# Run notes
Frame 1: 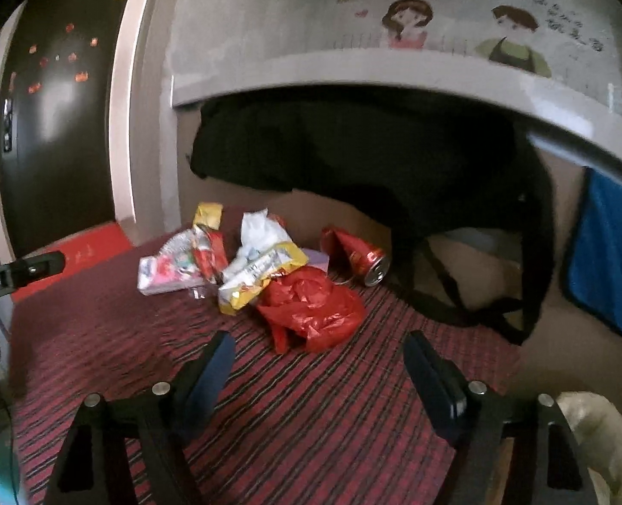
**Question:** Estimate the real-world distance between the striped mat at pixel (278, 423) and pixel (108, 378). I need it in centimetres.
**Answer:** The distance is about 18 centimeters.

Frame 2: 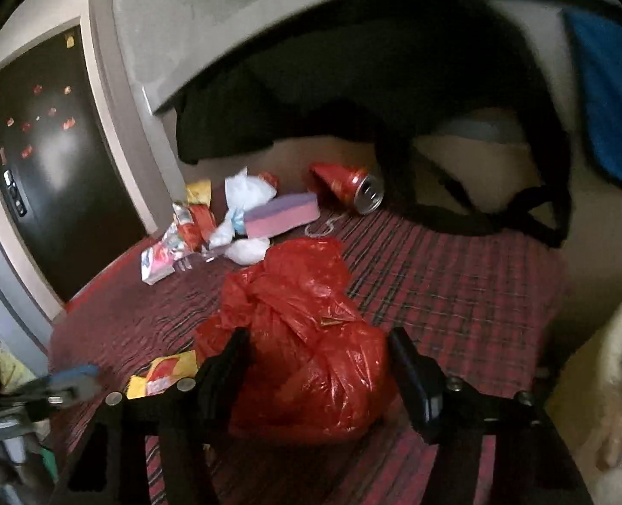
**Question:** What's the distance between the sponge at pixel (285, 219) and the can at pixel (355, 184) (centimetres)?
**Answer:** 9 centimeters

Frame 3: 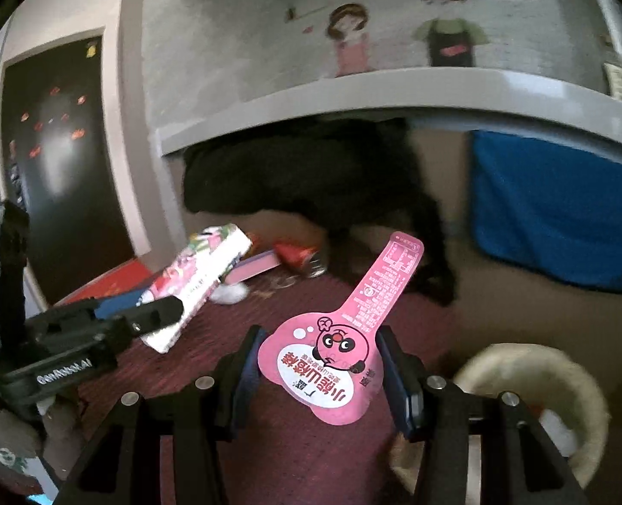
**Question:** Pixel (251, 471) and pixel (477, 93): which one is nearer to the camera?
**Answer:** Pixel (251, 471) is nearer the lens.

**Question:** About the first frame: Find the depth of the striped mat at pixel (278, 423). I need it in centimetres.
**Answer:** I'd estimate 18 centimeters.

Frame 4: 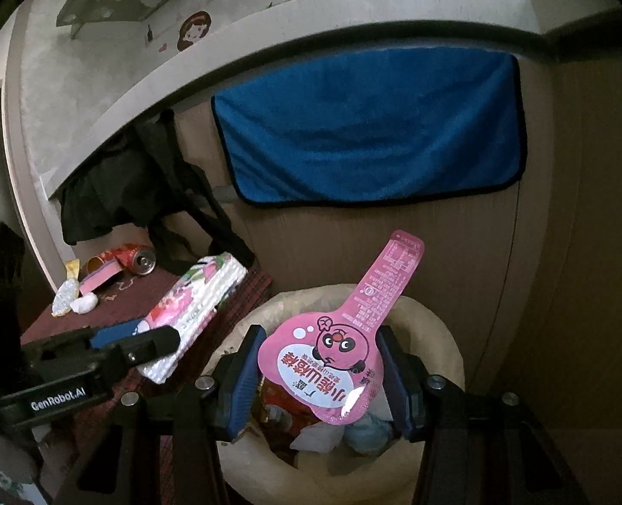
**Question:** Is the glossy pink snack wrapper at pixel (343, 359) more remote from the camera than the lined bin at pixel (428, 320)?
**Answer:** No.

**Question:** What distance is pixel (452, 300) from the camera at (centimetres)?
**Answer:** Roughly 32 centimeters from the viewpoint.

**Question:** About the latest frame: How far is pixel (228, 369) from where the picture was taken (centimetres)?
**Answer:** 8 centimeters or so.

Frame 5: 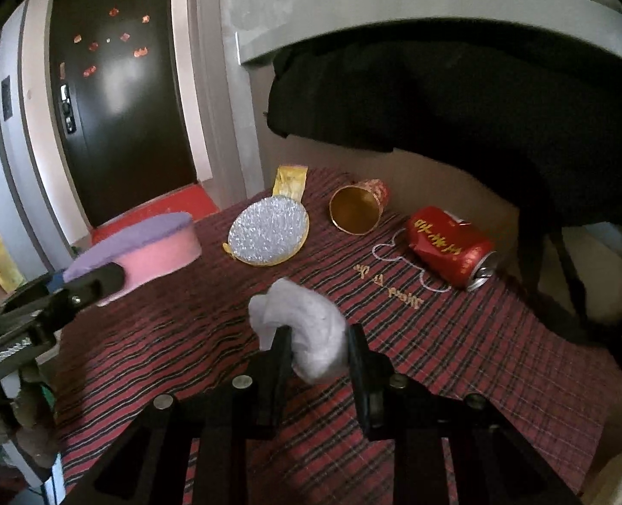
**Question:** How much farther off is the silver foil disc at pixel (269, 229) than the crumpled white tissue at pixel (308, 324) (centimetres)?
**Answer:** Close to 22 centimeters.

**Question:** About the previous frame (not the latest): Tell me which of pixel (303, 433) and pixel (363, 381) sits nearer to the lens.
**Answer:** Pixel (363, 381) is closer.

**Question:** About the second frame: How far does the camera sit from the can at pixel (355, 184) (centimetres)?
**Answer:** Estimated at 29 centimeters.

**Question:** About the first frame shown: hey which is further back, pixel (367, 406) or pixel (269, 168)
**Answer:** I think pixel (269, 168).

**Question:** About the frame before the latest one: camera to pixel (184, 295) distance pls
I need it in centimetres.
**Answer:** It's about 16 centimeters away.

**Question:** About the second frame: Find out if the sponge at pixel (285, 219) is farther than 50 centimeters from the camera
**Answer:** No.

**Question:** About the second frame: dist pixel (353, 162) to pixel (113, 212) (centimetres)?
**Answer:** Straight line: 216 centimeters.

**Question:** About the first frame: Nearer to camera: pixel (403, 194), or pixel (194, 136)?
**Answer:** Pixel (403, 194), it seems.

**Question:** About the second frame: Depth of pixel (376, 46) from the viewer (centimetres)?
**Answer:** The camera is 20 centimeters from pixel (376, 46).

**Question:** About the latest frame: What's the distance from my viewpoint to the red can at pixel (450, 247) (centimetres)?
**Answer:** The camera is 24 centimeters from the red can at pixel (450, 247).

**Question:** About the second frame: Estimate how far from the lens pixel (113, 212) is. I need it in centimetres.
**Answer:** 170 centimeters or so.

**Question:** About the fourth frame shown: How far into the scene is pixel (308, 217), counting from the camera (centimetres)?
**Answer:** Looks like 33 centimeters.

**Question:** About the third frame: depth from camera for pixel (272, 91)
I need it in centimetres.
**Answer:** The depth is 110 centimeters.

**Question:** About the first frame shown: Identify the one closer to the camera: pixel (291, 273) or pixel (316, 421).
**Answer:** Pixel (316, 421), I think.

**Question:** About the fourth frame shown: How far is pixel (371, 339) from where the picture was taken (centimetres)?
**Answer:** 10 centimeters from the camera.

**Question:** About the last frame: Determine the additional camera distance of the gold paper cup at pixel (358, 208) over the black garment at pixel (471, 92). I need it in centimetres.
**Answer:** Close to 14 centimeters.

